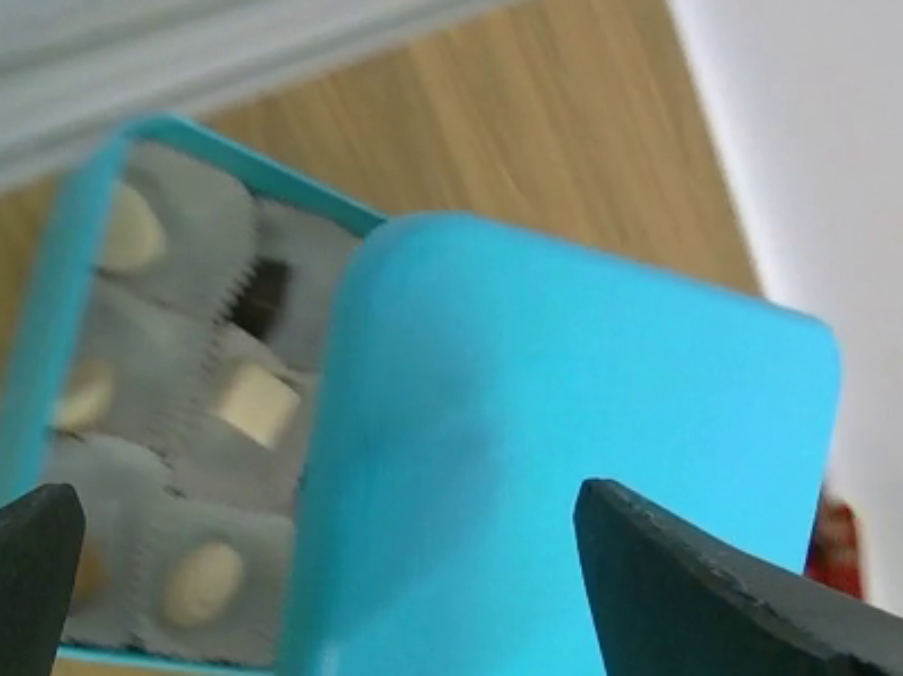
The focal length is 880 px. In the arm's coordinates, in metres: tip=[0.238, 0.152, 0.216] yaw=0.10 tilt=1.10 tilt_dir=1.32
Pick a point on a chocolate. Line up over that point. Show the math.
Chocolate: at (256, 399)
Going straight down, the gripper lands at: (7, 489)
Error right in the picture ≈ 0.085 m
Error up in the picture ≈ 0.035 m
Picture right, in the arm's axes = (cos(yaw), sin(yaw)) = (cos(0.10), sin(0.10)) = (0.995, 0.100)
Picture up, in the arm's axes = (-sin(yaw), cos(yaw)) = (-0.100, 0.995)
Move = error right * picture right + error up * picture up = 0.085 * (0.995, 0.100) + 0.035 * (-0.100, 0.995) = (0.081, 0.043) m
Goal = tip + move = (0.238, 0.152) + (0.081, 0.043) = (0.319, 0.195) m
Length of the move = sqrt(0.081^2 + 0.043^2) = 0.092 m
Lined up to begin with (within 0.02 m)? 0.092 >= 0.02, so no
